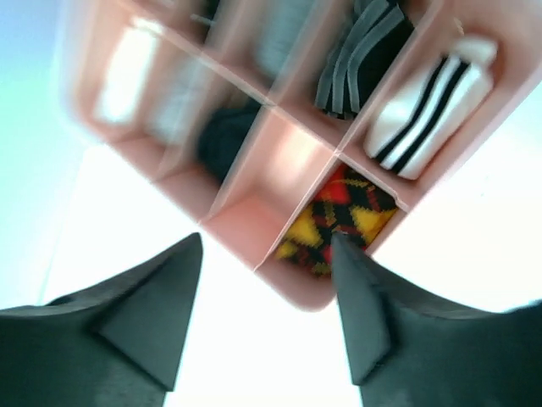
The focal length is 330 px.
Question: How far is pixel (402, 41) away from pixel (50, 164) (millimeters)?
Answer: roughly 435 millimeters

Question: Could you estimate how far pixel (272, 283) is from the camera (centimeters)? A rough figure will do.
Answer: roughly 26 centimeters

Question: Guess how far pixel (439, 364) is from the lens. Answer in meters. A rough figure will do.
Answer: roughly 0.05 meters

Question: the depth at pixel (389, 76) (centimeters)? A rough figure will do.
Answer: roughly 20 centimeters

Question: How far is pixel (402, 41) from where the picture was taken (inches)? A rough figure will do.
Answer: roughly 8 inches

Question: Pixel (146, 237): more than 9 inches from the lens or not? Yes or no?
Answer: yes

